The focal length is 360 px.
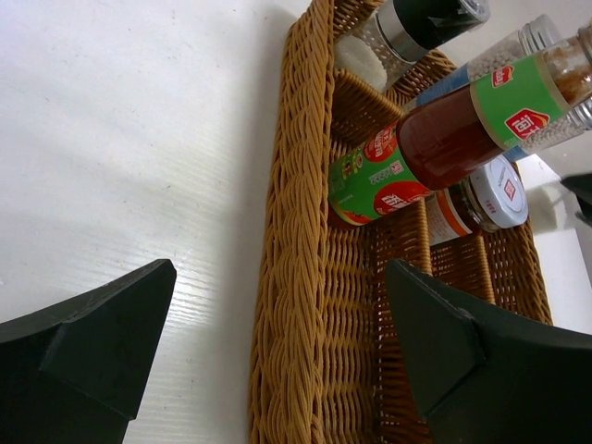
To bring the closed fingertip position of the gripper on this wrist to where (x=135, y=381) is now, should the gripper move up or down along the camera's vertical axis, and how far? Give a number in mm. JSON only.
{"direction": "down", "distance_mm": 33}

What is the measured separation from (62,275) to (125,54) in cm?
14.5

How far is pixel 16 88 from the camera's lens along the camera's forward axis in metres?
0.18

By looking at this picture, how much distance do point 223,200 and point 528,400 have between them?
202mm

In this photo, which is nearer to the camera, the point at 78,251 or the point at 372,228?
the point at 78,251

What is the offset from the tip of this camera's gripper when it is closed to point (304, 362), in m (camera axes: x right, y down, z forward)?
(0.012, 0.046, 0.017)

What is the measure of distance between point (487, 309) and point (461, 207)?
196 millimetres

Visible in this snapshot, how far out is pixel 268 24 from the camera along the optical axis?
32.3 centimetres

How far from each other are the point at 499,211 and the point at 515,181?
0.05m

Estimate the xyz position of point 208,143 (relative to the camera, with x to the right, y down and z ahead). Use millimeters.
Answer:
(-55, -57, 245)

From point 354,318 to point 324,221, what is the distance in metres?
0.10

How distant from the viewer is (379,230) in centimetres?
29.5

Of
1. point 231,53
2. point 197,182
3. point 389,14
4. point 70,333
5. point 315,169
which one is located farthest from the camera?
point 231,53

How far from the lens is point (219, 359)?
0.671 feet

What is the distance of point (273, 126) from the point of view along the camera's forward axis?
11.29 inches

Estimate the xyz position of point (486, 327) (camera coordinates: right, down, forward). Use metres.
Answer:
(0.042, 0.021, 0.076)

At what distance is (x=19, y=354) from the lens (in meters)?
0.07

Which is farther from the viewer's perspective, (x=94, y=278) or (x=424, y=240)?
(x=424, y=240)

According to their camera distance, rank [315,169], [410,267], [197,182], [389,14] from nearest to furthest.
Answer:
[410,267] → [315,169] → [197,182] → [389,14]

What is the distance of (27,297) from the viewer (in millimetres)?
162

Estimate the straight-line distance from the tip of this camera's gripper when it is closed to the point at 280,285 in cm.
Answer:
6.5

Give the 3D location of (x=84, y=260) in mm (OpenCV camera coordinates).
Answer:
(-103, 17, 180)

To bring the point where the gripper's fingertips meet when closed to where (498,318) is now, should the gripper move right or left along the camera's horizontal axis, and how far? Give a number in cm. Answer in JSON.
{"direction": "right", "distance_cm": 5.2}

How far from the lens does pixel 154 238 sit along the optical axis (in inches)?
8.02

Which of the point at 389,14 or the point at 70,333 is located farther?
the point at 389,14

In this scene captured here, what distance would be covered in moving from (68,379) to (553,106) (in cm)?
21.5

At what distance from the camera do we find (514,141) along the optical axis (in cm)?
18.5
